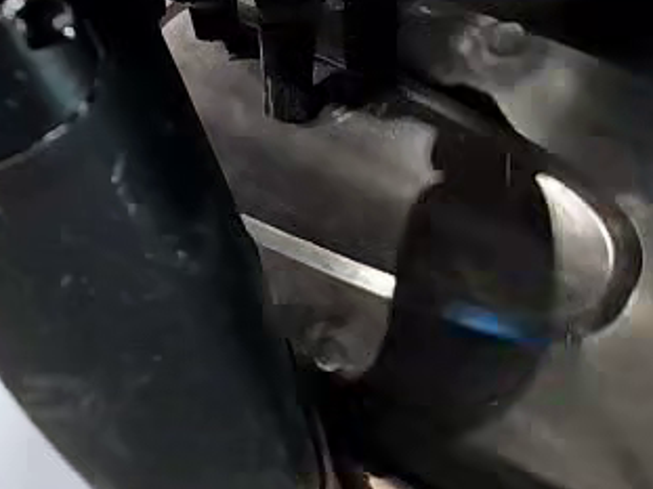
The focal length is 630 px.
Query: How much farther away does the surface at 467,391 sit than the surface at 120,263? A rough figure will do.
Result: Roughly 111mm farther from the camera.
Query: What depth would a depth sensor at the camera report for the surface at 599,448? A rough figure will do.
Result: The depth is 178mm.
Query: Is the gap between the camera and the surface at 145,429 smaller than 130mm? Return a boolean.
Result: true
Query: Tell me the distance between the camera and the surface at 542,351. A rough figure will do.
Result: Around 169mm.
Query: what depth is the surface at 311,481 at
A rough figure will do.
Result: Looks like 97mm.
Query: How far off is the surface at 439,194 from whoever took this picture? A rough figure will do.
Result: 176mm from the camera.
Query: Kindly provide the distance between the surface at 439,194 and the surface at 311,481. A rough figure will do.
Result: About 98mm apart.
